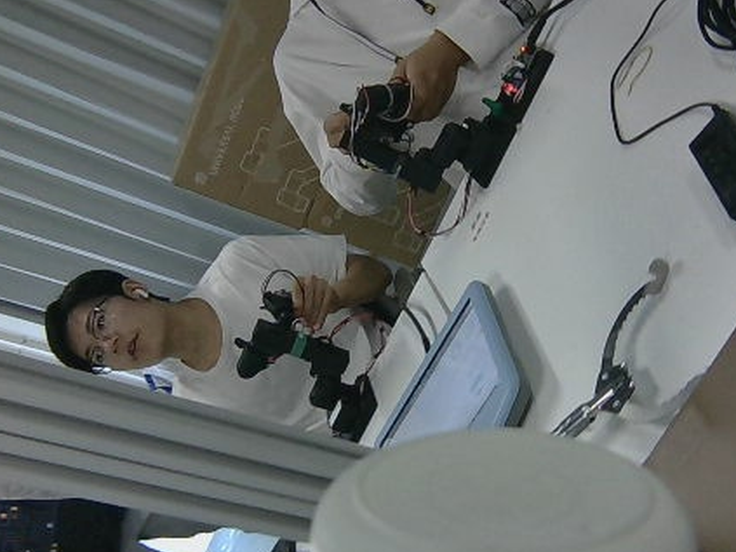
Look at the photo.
The depth at the spot at pixel <472, 30> is 1.27 metres.
The Euclidean distance from the spot at pixel <731, 328> to the spot at pixel <387, 30> measures 0.94 metres.
The spot at pixel <731, 328> has a depth from the camera of 0.63 metres.
Measured from the camera, the spot at pixel <423, 53> is 1.27 metres away.
Along the camera's viewing axis, the spot at pixel <289, 495> is 0.48 metres out.
From where the picture was taken, the spot at pixel <454, 33> is about 1.28 metres away.
Between the spot at pixel <387, 30> and the spot at pixel <301, 216>, the one closer to the camera is the spot at pixel <387, 30>.
The segment joining the spot at pixel <454, 33> and the spot at pixel <301, 216> has a length of 1.76 metres.
